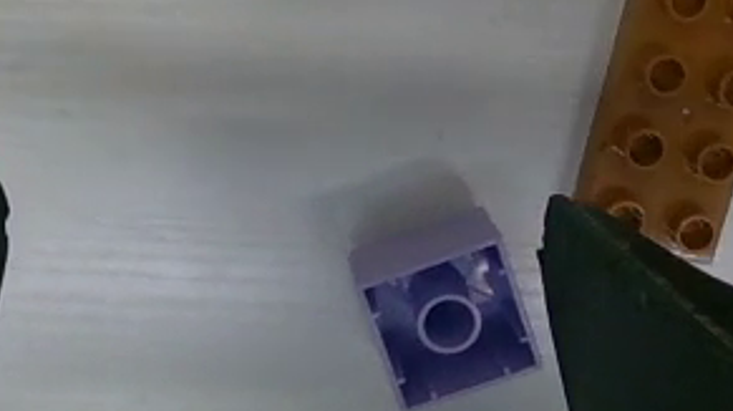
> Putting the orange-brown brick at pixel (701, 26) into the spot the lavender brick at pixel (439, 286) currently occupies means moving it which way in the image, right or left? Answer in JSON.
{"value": "left"}
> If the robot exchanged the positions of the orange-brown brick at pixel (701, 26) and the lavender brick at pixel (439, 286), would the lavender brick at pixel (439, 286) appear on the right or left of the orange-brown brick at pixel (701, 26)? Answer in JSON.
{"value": "right"}
